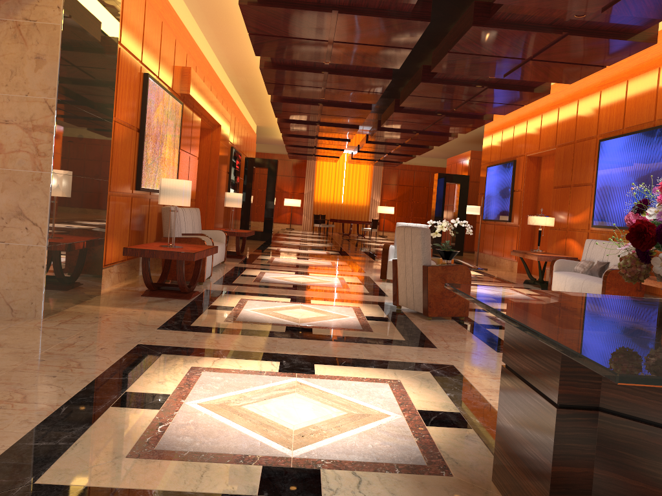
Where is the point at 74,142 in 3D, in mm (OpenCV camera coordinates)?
(-2244, -723, 5003)

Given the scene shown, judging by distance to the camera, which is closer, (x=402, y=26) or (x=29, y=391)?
(x=29, y=391)

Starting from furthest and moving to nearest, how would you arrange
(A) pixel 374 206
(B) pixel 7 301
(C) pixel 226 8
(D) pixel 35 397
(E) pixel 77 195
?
1. (A) pixel 374 206
2. (C) pixel 226 8
3. (E) pixel 77 195
4. (B) pixel 7 301
5. (D) pixel 35 397

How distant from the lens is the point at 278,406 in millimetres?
3049

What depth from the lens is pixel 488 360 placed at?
4436 millimetres

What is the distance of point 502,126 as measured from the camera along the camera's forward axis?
14533 millimetres

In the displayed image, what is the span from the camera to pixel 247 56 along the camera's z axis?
1207 cm

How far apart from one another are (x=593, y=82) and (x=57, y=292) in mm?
9096

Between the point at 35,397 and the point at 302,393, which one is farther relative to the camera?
the point at 302,393

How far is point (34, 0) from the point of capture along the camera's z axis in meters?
4.59

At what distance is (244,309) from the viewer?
582cm

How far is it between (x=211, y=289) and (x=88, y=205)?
2.00 metres

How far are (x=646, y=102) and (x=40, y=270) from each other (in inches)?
319

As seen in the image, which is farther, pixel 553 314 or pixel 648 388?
pixel 553 314

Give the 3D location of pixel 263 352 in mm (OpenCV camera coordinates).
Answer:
(-488, 925, 4140)

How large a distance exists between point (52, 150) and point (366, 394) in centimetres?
319

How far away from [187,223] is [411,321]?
4281mm

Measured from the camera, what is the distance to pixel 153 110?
7417 millimetres

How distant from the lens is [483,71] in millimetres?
8397

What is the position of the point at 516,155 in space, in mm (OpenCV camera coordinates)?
(4318, -1623, 13309)

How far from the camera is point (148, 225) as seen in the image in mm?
7801

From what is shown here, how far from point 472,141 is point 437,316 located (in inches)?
681

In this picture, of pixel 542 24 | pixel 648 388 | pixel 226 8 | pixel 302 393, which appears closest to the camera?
pixel 648 388
